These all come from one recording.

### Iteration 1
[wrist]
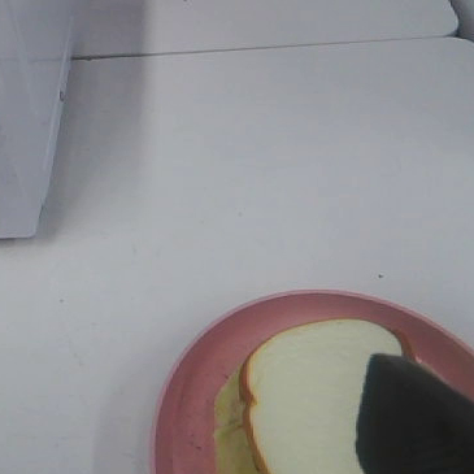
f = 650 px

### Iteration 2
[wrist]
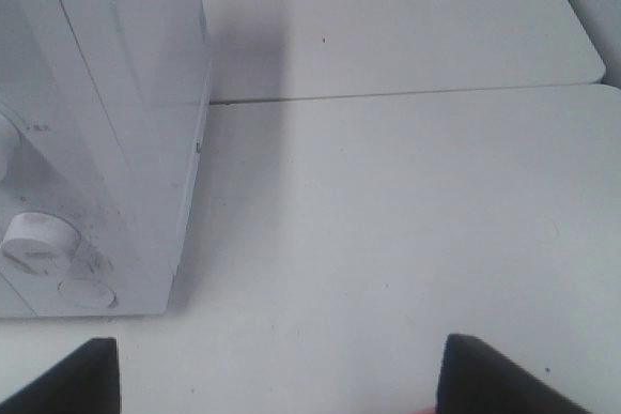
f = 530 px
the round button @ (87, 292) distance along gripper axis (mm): 218
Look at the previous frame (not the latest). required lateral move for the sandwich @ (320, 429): right
